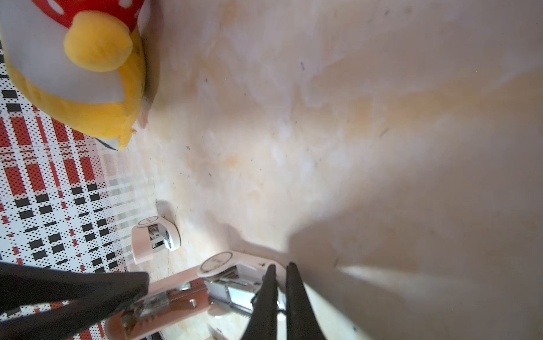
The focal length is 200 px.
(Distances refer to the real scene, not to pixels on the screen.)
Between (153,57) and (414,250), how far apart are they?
21.7 centimetres

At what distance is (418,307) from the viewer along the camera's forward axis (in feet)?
0.206

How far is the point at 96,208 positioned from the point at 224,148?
772 millimetres

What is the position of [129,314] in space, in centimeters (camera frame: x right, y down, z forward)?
(-8.0, 7.6, 11.7)

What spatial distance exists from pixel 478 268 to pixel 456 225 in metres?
0.011

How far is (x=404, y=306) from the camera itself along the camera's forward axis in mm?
66

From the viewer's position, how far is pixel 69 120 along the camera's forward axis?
15.8cm

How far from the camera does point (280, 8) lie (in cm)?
7.4

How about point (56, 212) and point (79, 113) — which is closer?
point (79, 113)

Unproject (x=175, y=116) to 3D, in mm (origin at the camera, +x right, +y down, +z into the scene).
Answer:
(-78, -41, 164)

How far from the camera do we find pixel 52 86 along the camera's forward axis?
5.43 inches

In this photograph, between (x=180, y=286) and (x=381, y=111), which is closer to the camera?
(x=381, y=111)

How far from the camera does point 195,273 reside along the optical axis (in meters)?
0.131

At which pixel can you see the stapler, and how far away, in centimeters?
(237, 267), 12.1 centimeters

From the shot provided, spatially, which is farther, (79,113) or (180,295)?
(79,113)

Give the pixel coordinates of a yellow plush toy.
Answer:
(84, 69)

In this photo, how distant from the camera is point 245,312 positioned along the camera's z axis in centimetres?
10.8

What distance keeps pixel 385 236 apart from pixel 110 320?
0.480ft

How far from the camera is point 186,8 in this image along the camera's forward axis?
0.394 feet
